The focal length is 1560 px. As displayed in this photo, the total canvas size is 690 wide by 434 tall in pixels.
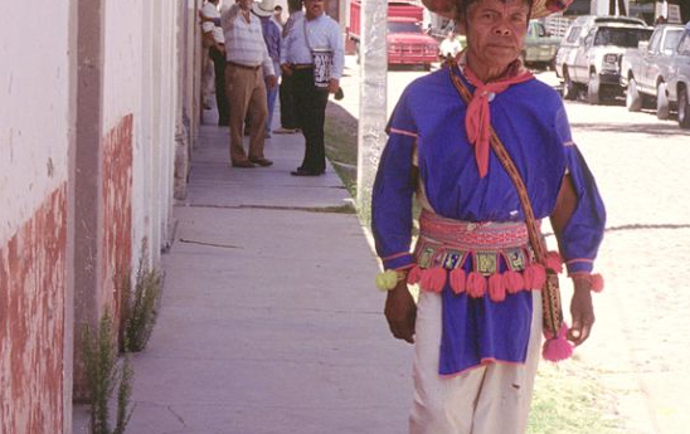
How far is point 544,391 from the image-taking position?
24.2 ft

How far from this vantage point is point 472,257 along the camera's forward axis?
4.45 m

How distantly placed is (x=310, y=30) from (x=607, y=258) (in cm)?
466

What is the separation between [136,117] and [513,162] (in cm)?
375

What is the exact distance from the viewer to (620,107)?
33.4 meters

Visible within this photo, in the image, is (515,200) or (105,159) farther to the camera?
(105,159)

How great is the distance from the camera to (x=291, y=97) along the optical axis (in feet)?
69.1

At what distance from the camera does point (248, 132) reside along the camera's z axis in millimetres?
17719

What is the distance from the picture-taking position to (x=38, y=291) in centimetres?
388

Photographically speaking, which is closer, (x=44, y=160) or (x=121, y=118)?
(x=44, y=160)

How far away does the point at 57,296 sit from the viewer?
4.35m

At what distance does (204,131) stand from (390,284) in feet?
56.1

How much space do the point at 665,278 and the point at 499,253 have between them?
671 cm

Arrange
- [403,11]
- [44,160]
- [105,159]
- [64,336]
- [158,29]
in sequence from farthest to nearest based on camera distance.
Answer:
[403,11] → [158,29] → [105,159] → [64,336] → [44,160]

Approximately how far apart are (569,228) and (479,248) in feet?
1.11

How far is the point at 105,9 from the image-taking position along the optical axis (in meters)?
6.03

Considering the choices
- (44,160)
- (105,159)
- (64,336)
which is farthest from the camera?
(105,159)

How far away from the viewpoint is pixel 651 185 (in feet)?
56.9

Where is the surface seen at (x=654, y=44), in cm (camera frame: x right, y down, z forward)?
(580, -324, 2922)

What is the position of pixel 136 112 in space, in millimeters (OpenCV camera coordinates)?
(-1049, -526, 7829)

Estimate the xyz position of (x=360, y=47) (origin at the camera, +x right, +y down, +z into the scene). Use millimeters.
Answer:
(139, -1502, 13744)

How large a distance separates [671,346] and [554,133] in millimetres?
4397
